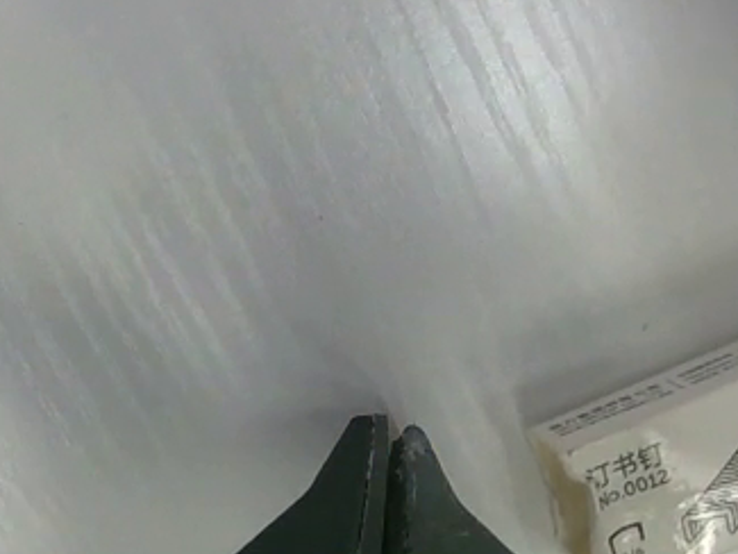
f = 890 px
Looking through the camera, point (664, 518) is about 0.145 meters away.
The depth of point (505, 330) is 0.151 meters.
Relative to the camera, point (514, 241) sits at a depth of 0.148 meters.
